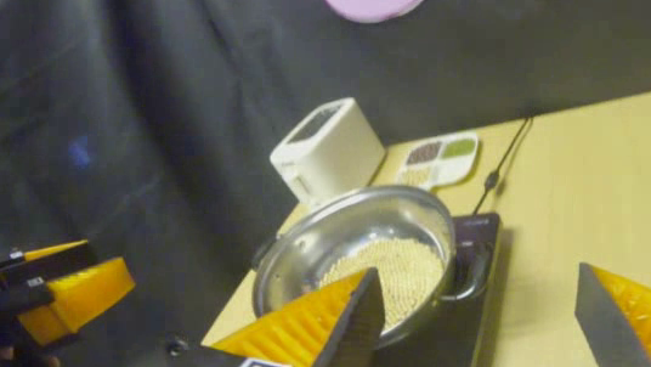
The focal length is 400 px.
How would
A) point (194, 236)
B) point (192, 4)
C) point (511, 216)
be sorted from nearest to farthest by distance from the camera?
point (511, 216)
point (192, 4)
point (194, 236)

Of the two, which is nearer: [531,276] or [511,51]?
[531,276]

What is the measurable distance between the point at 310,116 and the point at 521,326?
626 millimetres

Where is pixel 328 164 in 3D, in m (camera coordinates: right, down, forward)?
(0.005, -0.038, 0.708)

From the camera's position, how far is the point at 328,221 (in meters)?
0.505

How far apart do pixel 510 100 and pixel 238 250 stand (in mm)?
788

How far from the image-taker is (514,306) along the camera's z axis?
39.9 centimetres

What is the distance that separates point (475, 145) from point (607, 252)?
0.369 metres

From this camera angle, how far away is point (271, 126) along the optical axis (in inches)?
36.82

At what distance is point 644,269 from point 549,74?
0.440 metres

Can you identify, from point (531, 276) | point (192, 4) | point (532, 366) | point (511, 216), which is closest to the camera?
point (532, 366)

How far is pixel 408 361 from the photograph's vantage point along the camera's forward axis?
358mm

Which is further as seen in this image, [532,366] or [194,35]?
[194,35]

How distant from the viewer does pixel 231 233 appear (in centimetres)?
101.8

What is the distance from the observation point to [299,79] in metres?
0.843

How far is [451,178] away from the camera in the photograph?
64.3 centimetres

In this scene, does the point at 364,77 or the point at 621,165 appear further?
the point at 364,77

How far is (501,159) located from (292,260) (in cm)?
41.2

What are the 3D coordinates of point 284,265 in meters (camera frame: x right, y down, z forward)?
(-0.056, 0.115, 0.481)

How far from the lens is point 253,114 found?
90.3 centimetres

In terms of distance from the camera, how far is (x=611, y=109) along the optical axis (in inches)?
21.84

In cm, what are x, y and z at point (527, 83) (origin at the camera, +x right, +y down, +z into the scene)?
(36.3, -20.5, 61.7)

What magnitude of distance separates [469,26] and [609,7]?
24.9 centimetres
